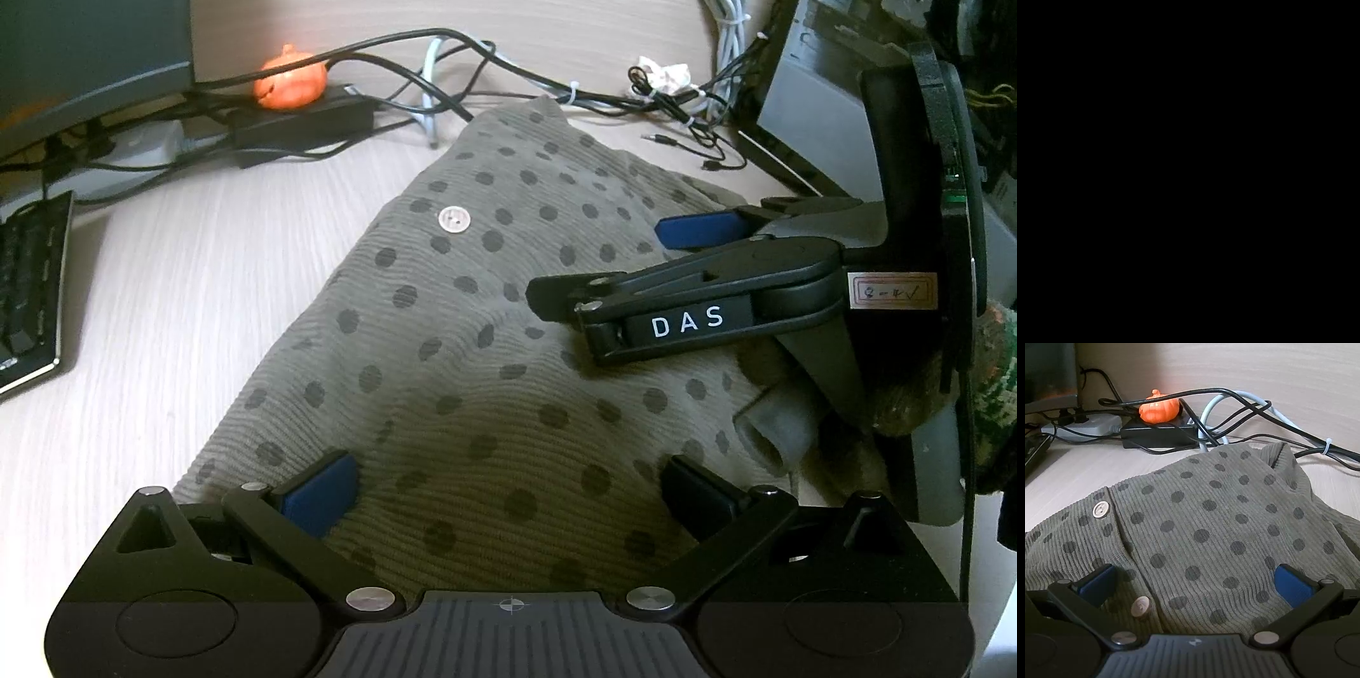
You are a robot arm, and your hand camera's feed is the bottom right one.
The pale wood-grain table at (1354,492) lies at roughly 0.235 m from the camera.
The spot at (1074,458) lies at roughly 0.334 m from the camera.
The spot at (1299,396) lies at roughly 0.272 m from the camera.
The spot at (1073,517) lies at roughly 0.148 m from the camera.
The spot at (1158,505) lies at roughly 0.169 m from the camera.
